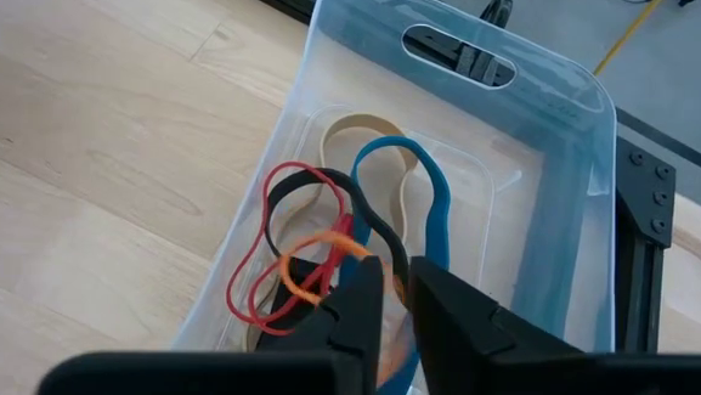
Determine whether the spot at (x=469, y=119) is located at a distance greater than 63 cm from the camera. nope
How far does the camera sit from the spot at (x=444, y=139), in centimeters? 24.3 cm
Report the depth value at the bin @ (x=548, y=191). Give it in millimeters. 242 mm
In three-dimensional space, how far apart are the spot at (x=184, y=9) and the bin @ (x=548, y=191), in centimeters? 24.6 cm
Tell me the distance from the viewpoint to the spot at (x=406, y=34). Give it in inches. 9.5 in
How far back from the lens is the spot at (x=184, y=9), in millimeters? 233 mm
